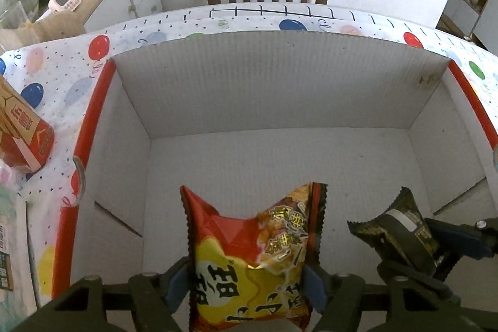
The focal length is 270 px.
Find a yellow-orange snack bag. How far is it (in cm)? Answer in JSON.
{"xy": [248, 264], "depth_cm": 12.7}
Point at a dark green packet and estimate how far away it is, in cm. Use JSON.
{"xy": [400, 237], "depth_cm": 13.6}
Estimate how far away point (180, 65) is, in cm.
17.0
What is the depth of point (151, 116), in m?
0.211
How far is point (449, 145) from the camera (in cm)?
17.7
